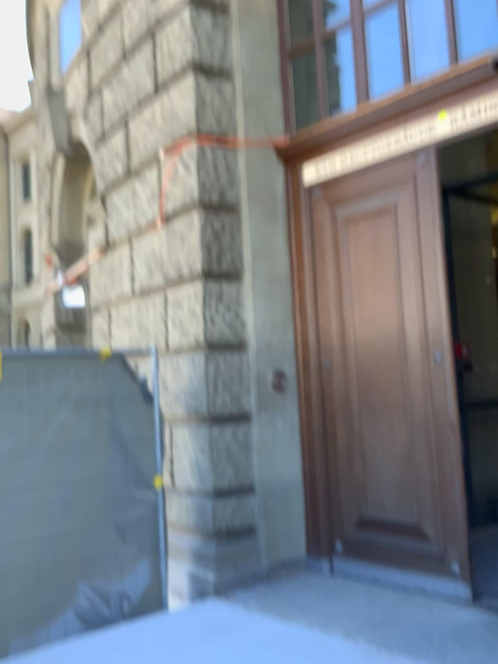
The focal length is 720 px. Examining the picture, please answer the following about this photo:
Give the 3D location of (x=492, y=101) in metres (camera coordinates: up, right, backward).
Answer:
(1.34, 1.42, -4.11)

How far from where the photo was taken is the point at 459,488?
14.5 ft

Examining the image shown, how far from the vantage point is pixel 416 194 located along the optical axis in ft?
15.0

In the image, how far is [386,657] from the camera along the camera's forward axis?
3511 millimetres

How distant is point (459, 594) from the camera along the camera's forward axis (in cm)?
431

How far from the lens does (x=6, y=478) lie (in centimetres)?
442

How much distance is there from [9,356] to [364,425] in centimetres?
235

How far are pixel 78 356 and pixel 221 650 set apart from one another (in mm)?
2016

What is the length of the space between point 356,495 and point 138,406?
1625 millimetres

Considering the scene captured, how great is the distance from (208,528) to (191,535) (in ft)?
0.49

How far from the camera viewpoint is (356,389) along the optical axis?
4943mm

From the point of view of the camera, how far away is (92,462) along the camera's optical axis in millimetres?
4812

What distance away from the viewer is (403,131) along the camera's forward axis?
15.1 feet

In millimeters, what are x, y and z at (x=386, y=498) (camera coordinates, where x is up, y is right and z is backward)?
(-1107, 916, -4757)

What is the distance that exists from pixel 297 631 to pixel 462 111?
317 cm

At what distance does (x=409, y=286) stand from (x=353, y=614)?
204cm

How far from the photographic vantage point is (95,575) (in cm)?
485

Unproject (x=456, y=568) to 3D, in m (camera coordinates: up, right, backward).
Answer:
(-1.44, 1.26, -4.35)
